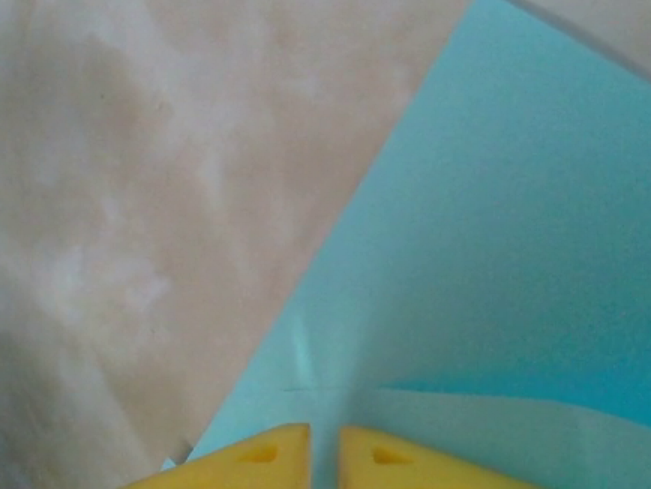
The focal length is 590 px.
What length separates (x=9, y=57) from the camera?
0.486 feet

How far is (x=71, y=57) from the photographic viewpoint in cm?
13.2

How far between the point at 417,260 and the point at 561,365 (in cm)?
2.3

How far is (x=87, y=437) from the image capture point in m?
0.142

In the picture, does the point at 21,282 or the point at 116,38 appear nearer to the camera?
the point at 116,38

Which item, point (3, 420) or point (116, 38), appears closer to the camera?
point (116, 38)

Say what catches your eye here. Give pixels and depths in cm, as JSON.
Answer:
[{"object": "sheet", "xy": [573, 270], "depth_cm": 7.2}]

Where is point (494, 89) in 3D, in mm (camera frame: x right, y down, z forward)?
(22, -20, 75)

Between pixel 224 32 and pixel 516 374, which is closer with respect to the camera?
pixel 516 374

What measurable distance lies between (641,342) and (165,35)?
0.096 metres

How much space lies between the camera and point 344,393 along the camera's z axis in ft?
0.308

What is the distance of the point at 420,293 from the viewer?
0.085 metres

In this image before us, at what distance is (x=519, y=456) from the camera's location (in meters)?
0.078

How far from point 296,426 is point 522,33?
2.48 inches

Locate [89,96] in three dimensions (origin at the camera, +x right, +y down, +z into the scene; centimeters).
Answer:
(-5.2, -3.2, 12.9)

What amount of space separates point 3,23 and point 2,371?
0.094 meters

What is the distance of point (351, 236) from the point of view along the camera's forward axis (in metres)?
0.091

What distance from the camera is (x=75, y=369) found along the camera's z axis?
0.467 feet
